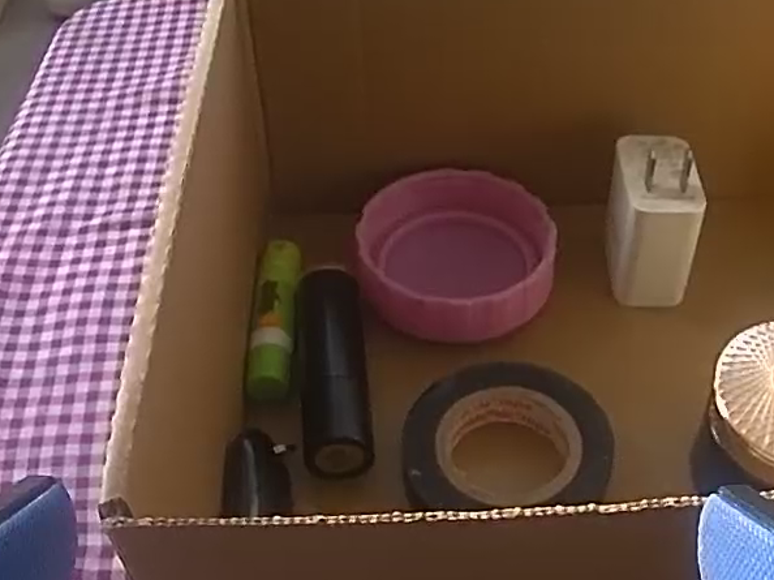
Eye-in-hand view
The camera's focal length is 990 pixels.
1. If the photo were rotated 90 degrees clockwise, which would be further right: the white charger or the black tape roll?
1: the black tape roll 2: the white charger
2
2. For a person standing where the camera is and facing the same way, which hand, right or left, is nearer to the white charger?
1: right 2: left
1
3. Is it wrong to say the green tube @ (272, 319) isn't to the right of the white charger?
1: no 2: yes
1
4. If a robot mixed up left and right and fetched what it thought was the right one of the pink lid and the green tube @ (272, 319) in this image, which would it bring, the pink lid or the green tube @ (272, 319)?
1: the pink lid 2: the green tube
2
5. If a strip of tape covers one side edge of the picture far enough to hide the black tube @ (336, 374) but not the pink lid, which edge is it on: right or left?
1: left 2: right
1
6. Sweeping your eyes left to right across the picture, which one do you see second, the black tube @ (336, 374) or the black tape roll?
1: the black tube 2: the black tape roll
2
